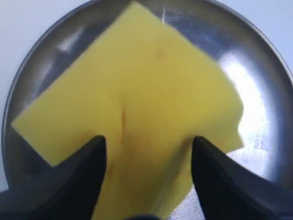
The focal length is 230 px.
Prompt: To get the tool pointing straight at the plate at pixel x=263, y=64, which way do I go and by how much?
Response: right 9.9 centimeters; up 3.5 centimeters

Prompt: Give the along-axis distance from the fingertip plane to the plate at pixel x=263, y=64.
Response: approx. 9.0 centimeters

